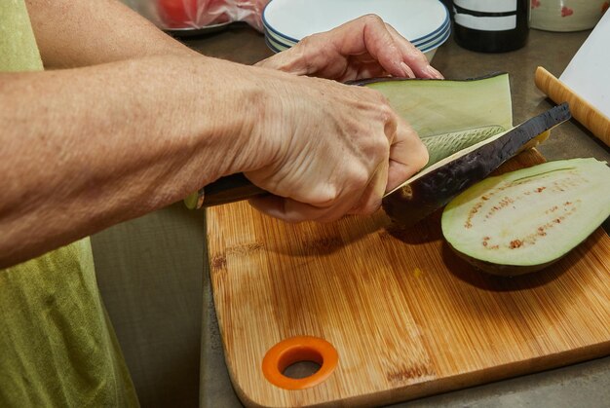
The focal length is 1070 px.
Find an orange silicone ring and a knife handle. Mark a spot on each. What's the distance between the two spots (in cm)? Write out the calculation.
Orange silicone ring: pixel (299, 354), depth: about 71.1 cm
Knife handle: pixel (224, 192), depth: about 69.3 cm
Offset in the image plane: about 11.9 cm
Depth offset = 71.1 - 69.3 = 1.8 cm
Total distance = sqrt(offset in the image plane^2 + depth offset^2) = sqrt(11.9^2 + 1.8^2) = 12.0 cm
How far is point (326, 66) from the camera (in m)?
0.88
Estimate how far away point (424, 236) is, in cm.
78.7
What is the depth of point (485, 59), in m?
1.06
